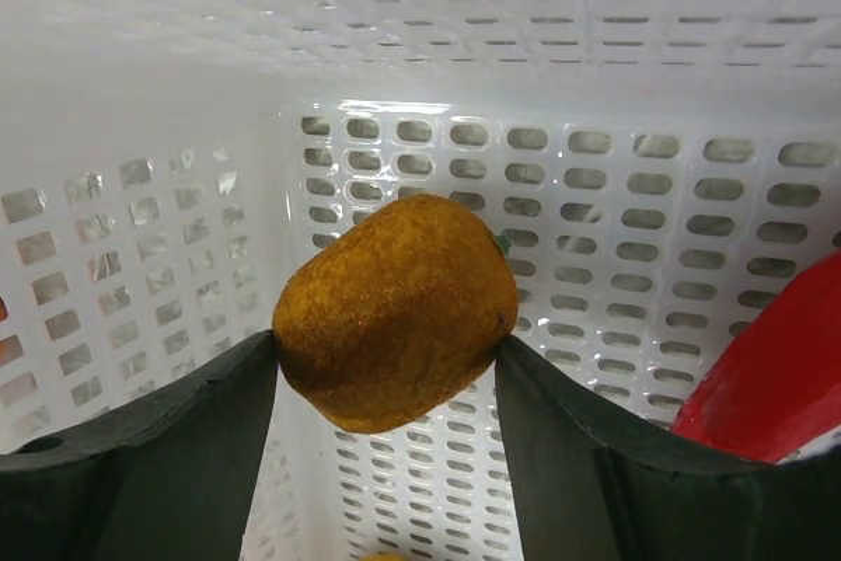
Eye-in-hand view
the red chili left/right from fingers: 8.9 centimetres right
